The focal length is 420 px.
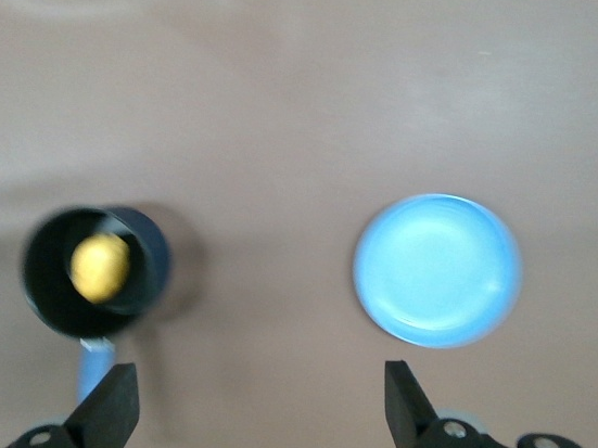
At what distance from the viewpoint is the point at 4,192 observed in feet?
1.928

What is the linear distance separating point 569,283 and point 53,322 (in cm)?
66.2

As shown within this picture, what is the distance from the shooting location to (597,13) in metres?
0.509

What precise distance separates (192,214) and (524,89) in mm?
457

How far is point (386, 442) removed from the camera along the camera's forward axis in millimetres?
590

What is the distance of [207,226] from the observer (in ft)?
1.876

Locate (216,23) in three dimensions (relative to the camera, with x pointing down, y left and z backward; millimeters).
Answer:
(-262, 108, -537)

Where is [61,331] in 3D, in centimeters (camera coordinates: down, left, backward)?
(13.4, 29.7, -51.6)

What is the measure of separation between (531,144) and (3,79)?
2.339 feet

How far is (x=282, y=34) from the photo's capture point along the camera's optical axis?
1.751 feet

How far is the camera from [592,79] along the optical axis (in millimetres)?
519

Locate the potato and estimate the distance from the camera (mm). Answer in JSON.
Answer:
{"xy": [99, 268], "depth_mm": 540}

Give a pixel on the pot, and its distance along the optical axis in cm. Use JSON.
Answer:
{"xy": [48, 278], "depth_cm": 55.7}

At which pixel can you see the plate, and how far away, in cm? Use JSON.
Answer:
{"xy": [439, 270], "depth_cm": 55.3}

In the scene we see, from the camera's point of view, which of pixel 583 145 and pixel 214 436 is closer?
pixel 583 145

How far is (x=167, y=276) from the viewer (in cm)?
56.7

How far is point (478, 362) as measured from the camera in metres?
0.569

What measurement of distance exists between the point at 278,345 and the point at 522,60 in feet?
1.597
